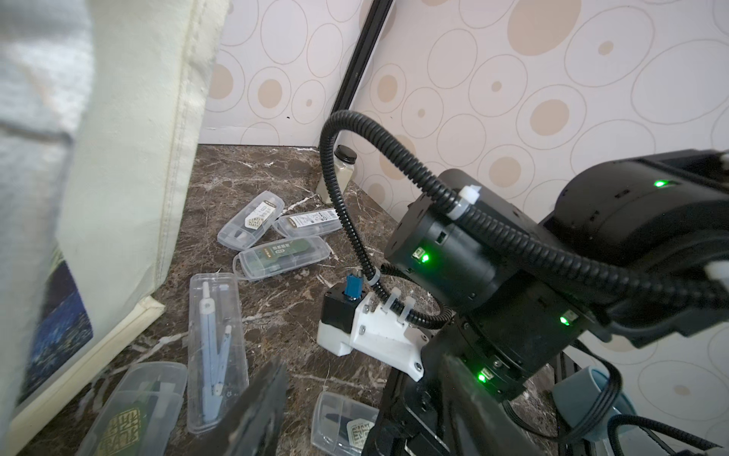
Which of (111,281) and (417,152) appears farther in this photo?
(417,152)

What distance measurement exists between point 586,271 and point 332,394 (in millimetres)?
243

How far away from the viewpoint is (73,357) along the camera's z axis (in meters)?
0.156

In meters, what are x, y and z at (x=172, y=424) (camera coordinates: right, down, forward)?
(-0.140, 0.136, 0.188)

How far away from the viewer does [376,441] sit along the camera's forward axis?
0.153m

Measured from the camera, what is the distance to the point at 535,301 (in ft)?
0.471

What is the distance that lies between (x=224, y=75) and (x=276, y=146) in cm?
16.6

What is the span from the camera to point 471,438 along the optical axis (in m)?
0.074

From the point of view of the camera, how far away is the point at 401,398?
163 millimetres

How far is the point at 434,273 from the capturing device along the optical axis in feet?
0.475

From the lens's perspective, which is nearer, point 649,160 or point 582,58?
point 649,160

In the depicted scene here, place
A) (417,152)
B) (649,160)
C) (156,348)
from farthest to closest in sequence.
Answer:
(417,152)
(156,348)
(649,160)

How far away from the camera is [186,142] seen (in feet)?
0.475

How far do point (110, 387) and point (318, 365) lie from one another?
169 millimetres

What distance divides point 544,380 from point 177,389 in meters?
0.533

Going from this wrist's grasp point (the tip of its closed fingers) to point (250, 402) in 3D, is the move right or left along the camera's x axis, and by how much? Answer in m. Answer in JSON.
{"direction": "left", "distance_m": 0.031}

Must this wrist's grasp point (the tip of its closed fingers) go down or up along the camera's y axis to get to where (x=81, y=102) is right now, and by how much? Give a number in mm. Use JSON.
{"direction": "up", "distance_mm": 74}

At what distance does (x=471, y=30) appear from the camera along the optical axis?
1.665 feet

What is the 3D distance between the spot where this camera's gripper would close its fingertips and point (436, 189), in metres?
0.083

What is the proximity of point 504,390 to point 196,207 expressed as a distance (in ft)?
1.301

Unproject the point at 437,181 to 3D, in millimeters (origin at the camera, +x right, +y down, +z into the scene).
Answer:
(38, -21, 127)

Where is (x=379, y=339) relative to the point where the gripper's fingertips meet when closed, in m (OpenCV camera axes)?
(0.013, 0.029, 0.098)

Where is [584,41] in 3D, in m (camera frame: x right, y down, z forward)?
(0.369, -0.288, 0.421)

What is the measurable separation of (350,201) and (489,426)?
517mm

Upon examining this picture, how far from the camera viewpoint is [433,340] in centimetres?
19.1

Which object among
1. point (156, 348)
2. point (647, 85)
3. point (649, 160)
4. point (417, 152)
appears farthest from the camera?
point (417, 152)

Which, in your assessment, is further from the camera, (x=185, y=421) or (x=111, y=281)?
(x=185, y=421)
